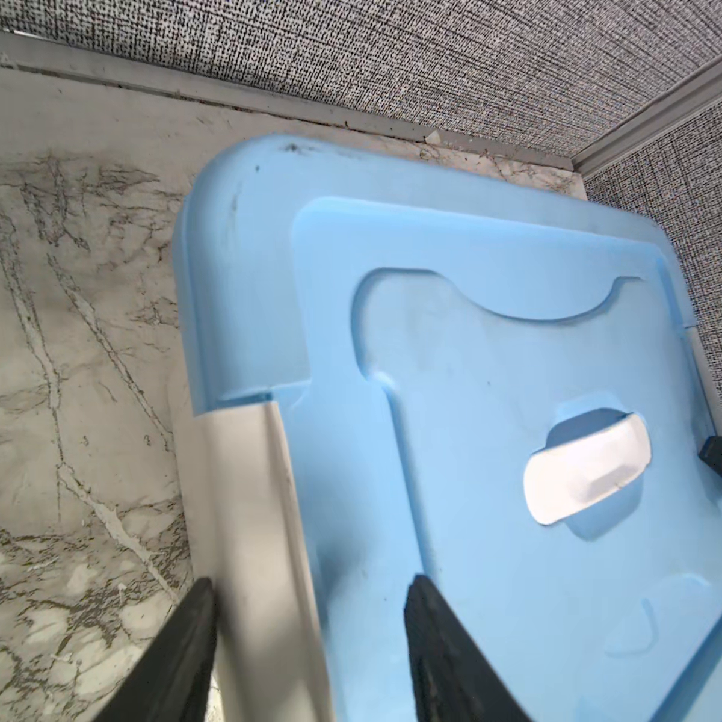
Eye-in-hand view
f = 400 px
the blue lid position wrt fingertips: 0.049 metres to the right, 0.041 metres up, 0.074 metres forward
